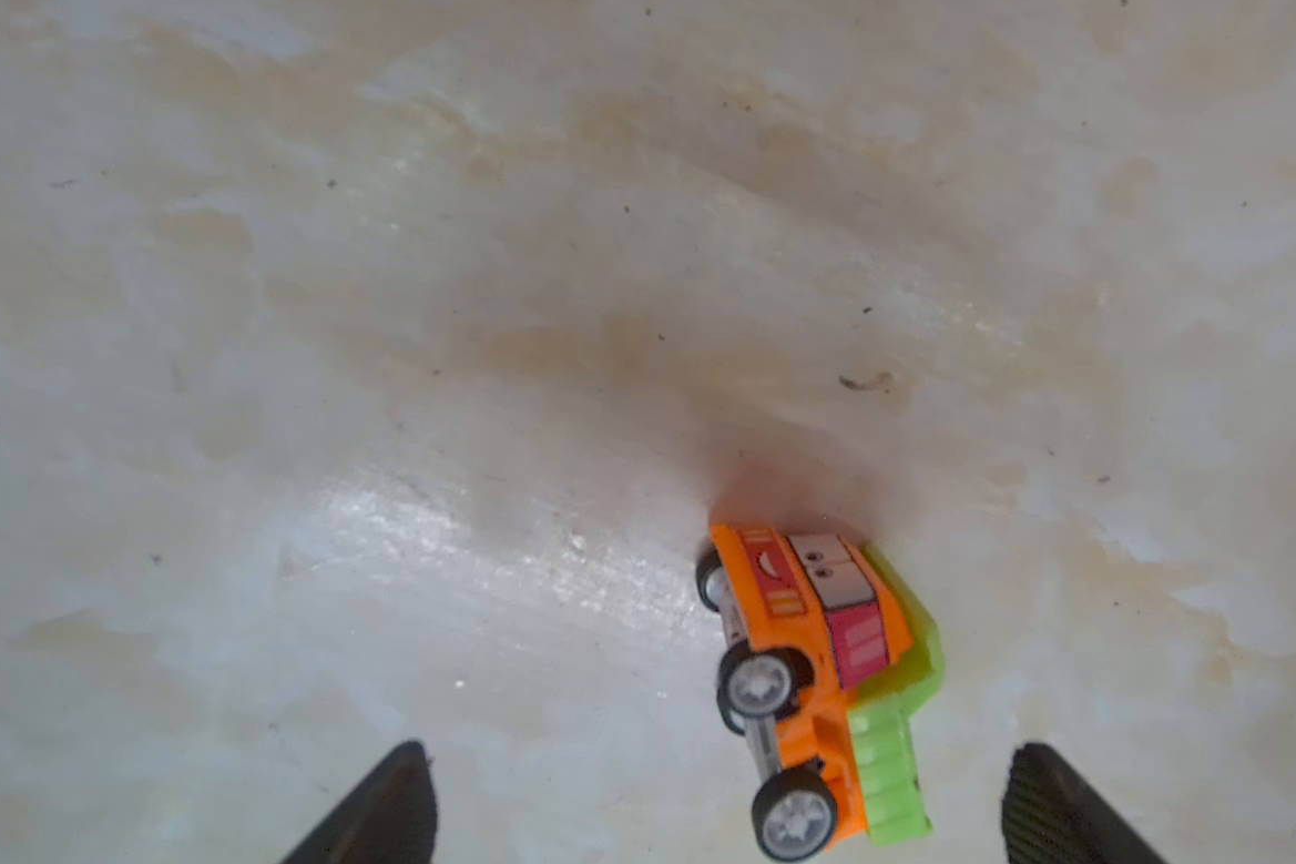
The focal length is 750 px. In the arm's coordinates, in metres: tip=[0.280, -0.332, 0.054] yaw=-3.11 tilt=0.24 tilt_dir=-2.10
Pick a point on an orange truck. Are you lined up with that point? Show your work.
Orange truck: pixel (829, 671)
Spot straight below the gripper: (713, 700)
Error right in the picture ≈ 0.017 m
Error up in the picture ≈ 0.004 m
Picture right, in the arm's axes = (cos(yaw), sin(yaw)) = (cos(-3.11), sin(-3.11)) = (-1.000, -0.032)
Picture up, in the arm's axes = (-sin(yaw), cos(yaw)) = (0.032, -1.000)
Move = error right × picture right + error up × picture up = 0.017 × (-1.000, -0.032) + 0.004 × (0.032, -1.000) = (-0.017, -0.005) m
Target = tip + move = (0.280, -0.332) + (-0.017, -0.005) = (0.263, -0.337) m
Length of the move = √((-0.017)² + (-0.005)²) = 0.018 m
Lined up (within 0.02 m)? 0.018 < 0.02, so yes
